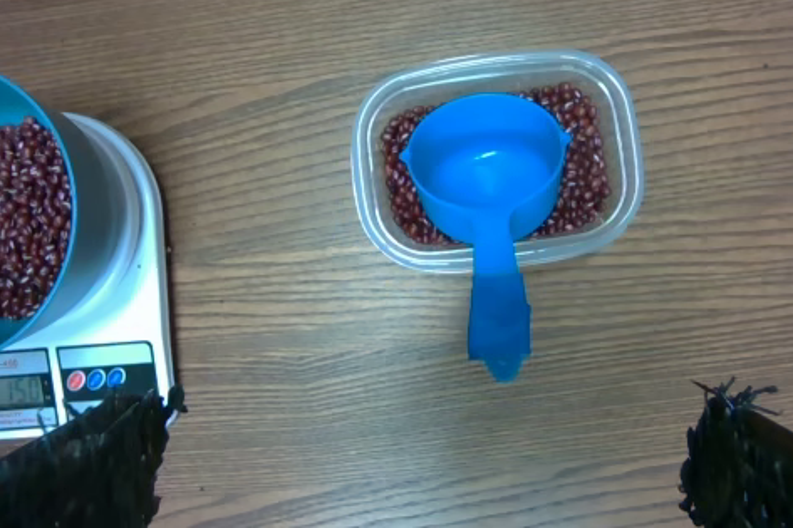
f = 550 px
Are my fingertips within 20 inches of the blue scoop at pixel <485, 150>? Yep.
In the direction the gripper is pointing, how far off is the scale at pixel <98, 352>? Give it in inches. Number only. 8.8
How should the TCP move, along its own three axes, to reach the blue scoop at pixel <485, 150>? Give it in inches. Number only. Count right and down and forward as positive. (1.2, 1.0, 9.8)
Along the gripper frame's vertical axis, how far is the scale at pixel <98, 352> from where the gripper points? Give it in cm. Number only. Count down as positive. 16.1
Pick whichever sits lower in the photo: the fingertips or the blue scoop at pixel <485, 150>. The fingertips.
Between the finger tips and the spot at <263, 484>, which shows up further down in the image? The spot at <263, 484>.
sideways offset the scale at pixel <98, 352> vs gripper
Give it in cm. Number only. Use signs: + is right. -23.0
